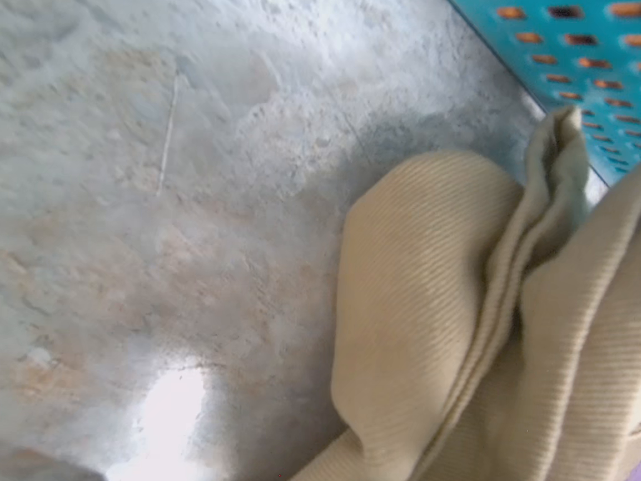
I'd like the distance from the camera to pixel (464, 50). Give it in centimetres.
12.4 cm
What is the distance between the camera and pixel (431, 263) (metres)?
0.090 m
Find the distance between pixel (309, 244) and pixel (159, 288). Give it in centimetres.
4.2 cm
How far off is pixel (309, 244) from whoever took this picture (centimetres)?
10.6 cm
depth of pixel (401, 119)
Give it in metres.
0.115 m
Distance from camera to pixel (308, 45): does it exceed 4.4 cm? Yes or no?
Yes
